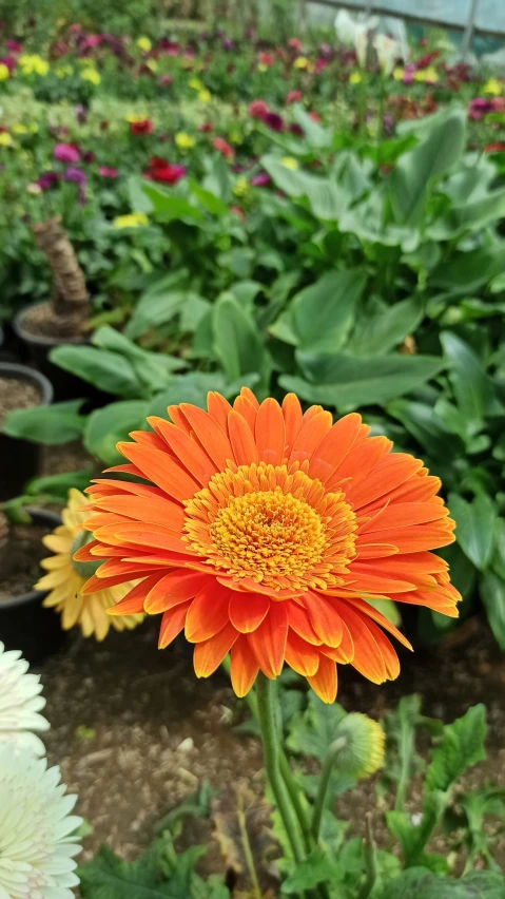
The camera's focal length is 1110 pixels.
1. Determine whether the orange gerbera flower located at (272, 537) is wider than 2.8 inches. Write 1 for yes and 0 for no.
1
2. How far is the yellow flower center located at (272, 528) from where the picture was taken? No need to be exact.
The depth is 14 inches.
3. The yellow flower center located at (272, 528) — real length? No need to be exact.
That's around 2 inches.
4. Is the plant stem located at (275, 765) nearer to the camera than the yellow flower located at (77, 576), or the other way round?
It looks like the plant stem is nearer.
